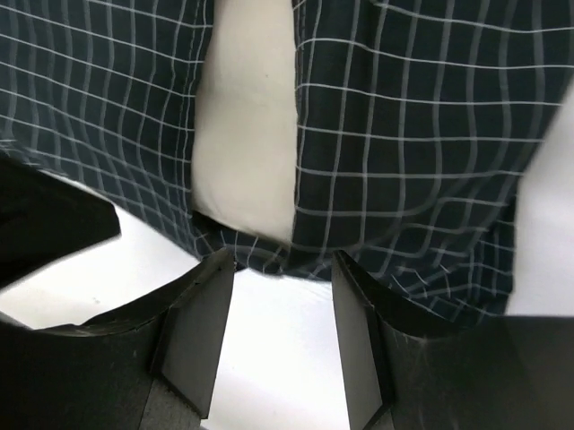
Query: Report the depth value at the spot at [299, 415]. Measure in m. Digits only.
Result: 0.315
Query: Quick one: depth of the spot at [470, 92] (m)? Digits only.
Result: 0.159
Query: How far away does the pillow seen at [247, 134] sit from the point where this was shot (m)? Digits only.
Result: 0.181
Query: What's the camera depth reading for the spot at [162, 124] (m)? Digits only.
Result: 0.191
Query: If I'm looking through this camera, how far away is the spot at [224, 245] (m)? Digits only.
Result: 0.213
